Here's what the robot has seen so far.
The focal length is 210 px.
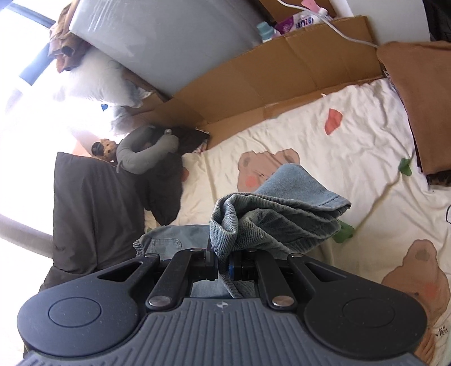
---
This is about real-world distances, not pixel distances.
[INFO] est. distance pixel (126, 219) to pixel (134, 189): 13.1cm.
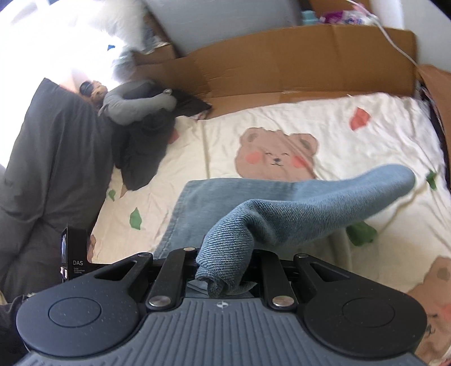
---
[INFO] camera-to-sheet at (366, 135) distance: 38.1cm.
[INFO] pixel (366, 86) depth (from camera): 43.9cm.
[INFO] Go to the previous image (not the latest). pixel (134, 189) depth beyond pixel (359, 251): 47.6cm.
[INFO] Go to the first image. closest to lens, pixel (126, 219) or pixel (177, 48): Pixel (177, 48).
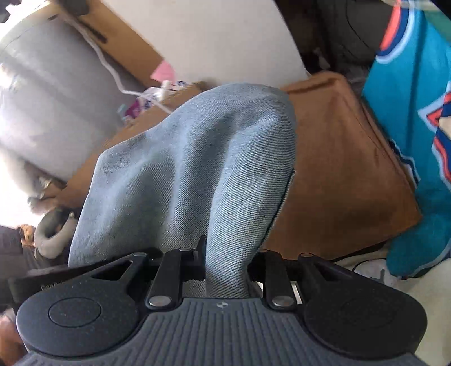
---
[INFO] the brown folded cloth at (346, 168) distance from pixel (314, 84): 16.9cm.
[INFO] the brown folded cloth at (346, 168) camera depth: 25.7cm.
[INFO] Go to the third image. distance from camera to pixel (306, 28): 43.6cm.
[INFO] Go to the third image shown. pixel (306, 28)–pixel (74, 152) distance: 84.0cm.
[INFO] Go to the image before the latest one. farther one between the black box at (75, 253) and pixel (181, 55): Pixel (181, 55).
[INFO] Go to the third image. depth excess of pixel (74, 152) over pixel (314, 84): 27.9cm.
